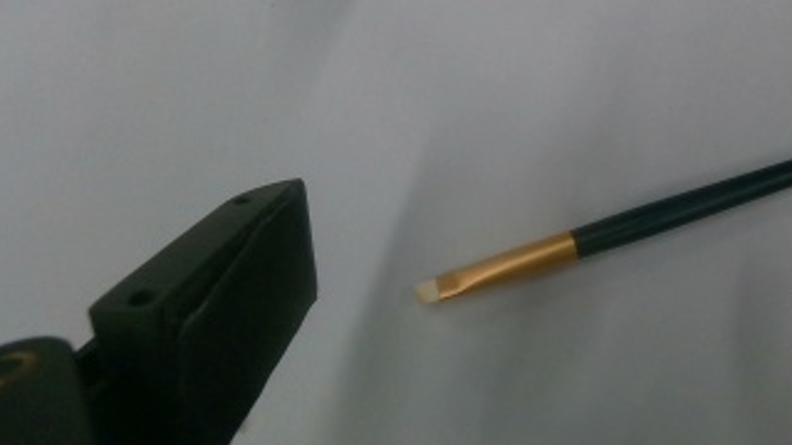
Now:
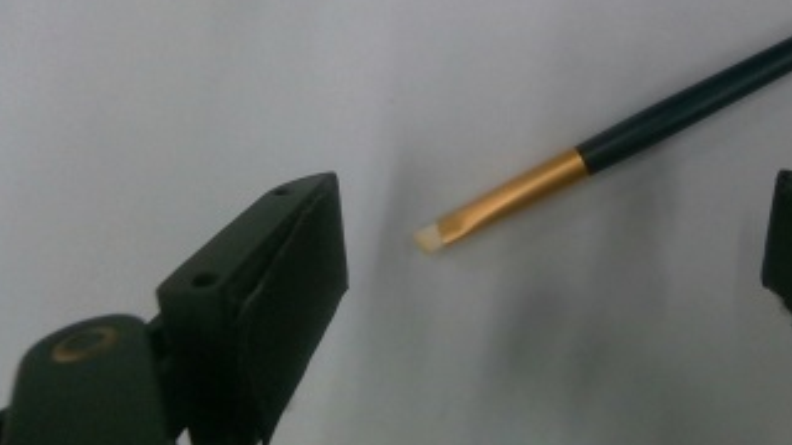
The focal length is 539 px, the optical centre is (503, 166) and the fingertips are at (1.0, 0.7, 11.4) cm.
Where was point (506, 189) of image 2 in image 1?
[503, 258]
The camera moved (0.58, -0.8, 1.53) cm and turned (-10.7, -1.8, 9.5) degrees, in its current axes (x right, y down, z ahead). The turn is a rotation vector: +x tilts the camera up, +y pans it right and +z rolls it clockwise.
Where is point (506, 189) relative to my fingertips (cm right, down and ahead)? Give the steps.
Match in image 1: (503, 258)
Lens distortion: small
Corrected for the turn = (503, 258) rotated by (10.7, 1.8, -9.5) degrees = (527, 154)
Shift in y = 154 - 189 = -35 px
Pixels from centre = 154 - 166 = -12 px
Depth = (focal length * move down - pixels from centre * move ahead) / shift = (539 * (-0.8) - (-12) * 1.53) / (-35) = (-431.2 - (-18.36)) / (-35) = -412.84 / (-35) = 11.8 cm
Right of the camera = (x - centre x) * depth / focal length = (506 - 503) * 11.8 / 539 = 0.1 cm
Down from the camera = (y - centre y) * depth / focal length = (189 - 166) * 11.8 / 539 = 0.5 cm
From the fingertips = (right, down, depth) - fingertips = (0.1, 0.5, 11.8) - (1.0, 0.7, 11.4) = (-0.9, -0.2, 0.4) cm
If I closed now, would that point be between the fingertips? yes
